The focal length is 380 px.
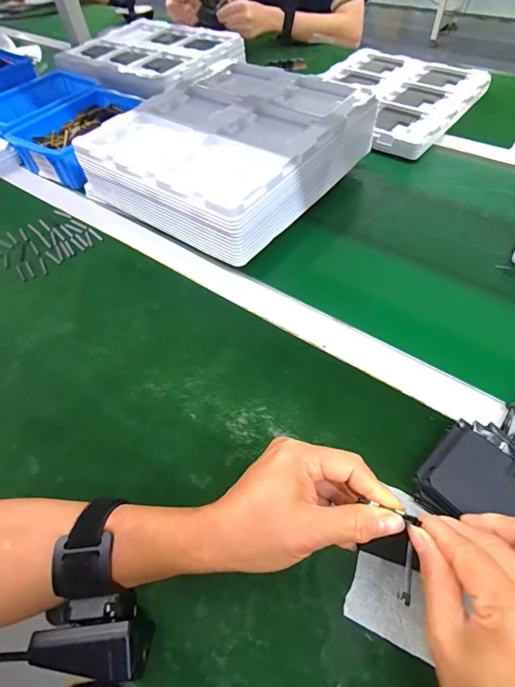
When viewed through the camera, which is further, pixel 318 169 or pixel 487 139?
pixel 487 139

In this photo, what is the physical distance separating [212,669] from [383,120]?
28.82 inches

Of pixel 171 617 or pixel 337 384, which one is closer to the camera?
pixel 171 617

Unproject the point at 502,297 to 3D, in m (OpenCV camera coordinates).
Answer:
(0.299, -0.056, 0.459)

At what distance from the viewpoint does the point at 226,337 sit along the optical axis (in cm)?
40.9

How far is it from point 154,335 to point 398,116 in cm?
55.3

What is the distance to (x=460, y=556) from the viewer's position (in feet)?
0.662

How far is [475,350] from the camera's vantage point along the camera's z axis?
47.9cm

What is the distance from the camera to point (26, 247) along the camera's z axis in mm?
498

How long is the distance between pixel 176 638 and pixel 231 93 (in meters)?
0.625

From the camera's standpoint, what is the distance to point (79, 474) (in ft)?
1.071

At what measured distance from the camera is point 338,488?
0.269m

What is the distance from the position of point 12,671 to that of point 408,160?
1.042 metres

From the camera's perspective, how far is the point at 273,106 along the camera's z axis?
20.06 inches

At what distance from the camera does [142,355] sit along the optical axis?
1.307 feet

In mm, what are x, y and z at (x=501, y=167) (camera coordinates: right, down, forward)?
(356, -257, 548)

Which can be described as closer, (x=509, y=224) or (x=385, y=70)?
(x=509, y=224)

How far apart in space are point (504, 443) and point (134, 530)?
27.7cm

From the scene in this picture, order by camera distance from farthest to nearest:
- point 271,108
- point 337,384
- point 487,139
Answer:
point 487,139 → point 271,108 → point 337,384

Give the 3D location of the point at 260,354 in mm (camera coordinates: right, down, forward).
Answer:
(3, 11, 391)

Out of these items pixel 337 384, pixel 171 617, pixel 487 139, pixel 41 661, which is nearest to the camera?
pixel 41 661

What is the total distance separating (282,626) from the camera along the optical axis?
0.258 meters

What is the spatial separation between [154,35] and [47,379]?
32.61 inches
